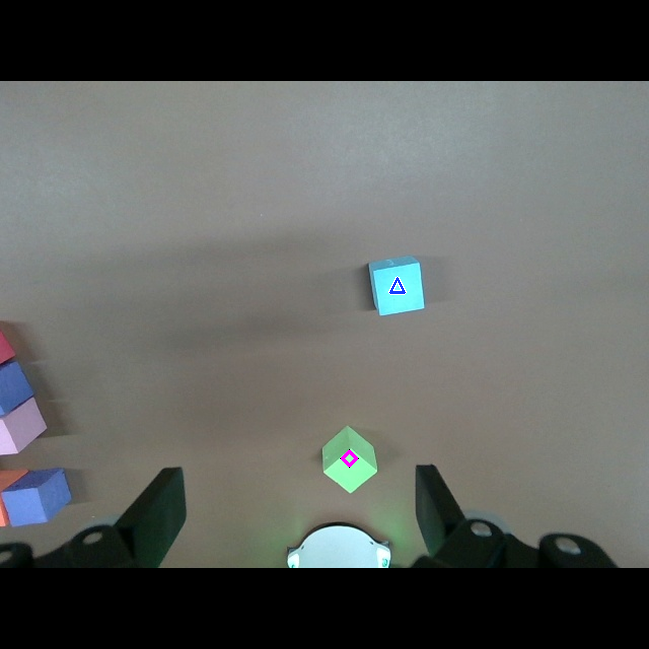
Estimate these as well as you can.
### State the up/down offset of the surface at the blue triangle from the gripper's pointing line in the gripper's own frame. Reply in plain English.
Roughly 7.2 centimeters up.

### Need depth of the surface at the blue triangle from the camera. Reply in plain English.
The camera is 49.3 centimeters from the surface at the blue triangle.

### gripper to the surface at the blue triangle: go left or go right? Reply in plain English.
It's right for the surface at the blue triangle.

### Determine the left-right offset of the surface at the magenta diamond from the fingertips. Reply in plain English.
It's 4.8 centimeters right.

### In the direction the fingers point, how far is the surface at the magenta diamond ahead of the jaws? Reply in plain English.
I'd say 40.1 centimeters.

